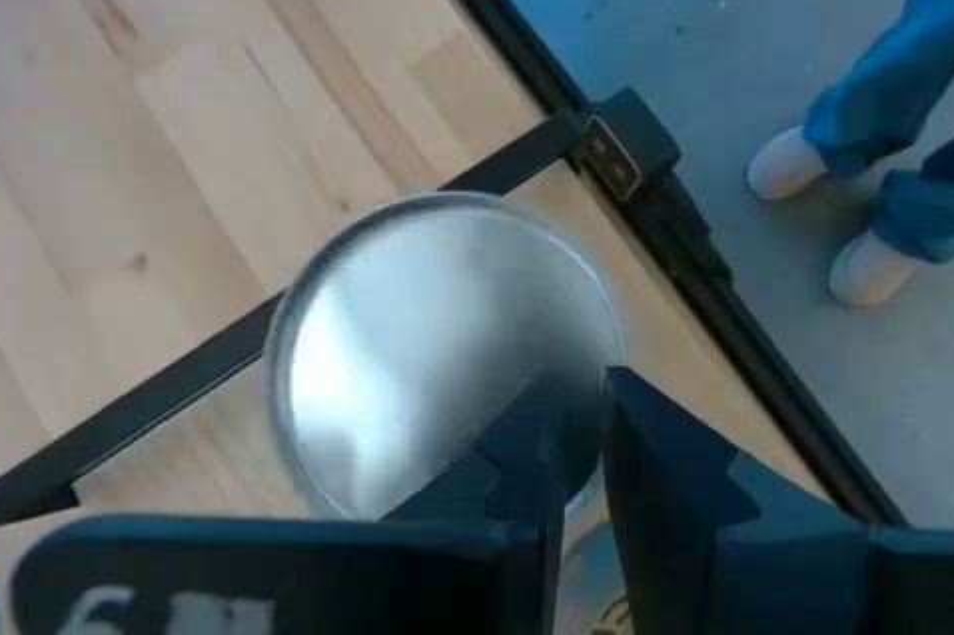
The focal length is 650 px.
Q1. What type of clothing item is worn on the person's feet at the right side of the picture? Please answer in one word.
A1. Shoes

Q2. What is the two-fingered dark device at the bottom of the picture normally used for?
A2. It is normally used for grasping and holding objects.

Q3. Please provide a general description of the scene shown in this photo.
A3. A dark gripper is positioned at a round object with a shiny, silver-coloured, disc-shaped end, above a light wooden surface crossed by a black bar. A black rail runs along the edge of the wooden surface. Beyond it, the lower legs of a person in blue trousers and pale shoes are visible on a grey floor.

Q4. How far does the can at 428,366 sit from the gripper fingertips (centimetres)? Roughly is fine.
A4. 3 centimeters

